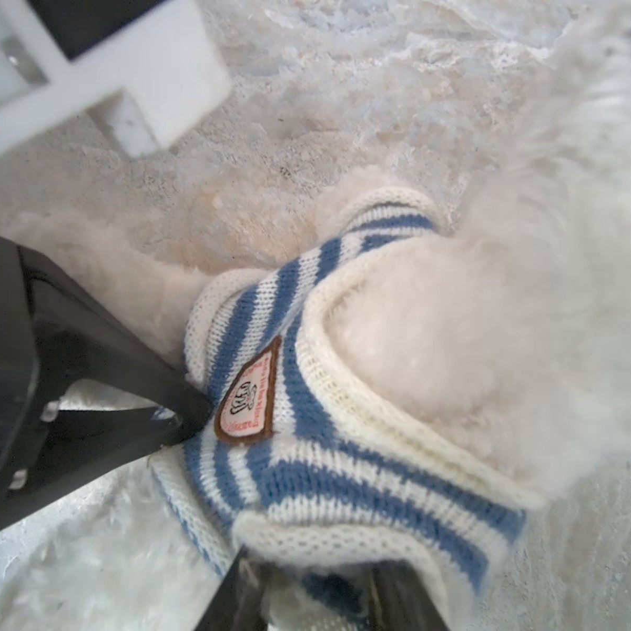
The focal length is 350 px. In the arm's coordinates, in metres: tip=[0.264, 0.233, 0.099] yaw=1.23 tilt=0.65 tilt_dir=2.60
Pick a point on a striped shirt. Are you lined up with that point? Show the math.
Striped shirt: at (318, 464)
Spot straight below the gripper: (308, 543)
Offset right in the picture ≈ -0.001 m
Offset up in the picture ≈ 0.021 m
Picture right, in the arm's axes = (cos(yaw), sin(yaw)) = (cos(1.23), sin(1.23)) = (0.334, 0.942)
Picture up, in the arm's axes = (-sin(yaw), cos(yaw)) = (-0.942, 0.334)
Move = offset right · picture right + offset up · picture up = -0.001 · (0.334, 0.942) + 0.021 · (-0.942, 0.334) = (-0.020, 0.006) m
Goal = tip + move = (0.264, 0.233) + (-0.020, 0.006) = (0.244, 0.239) m
Distance to move = √((-0.020)² + 0.006²) = 0.021 m
Lined up (within 0.02 m)? 0.021 ≥ 0.02, so no
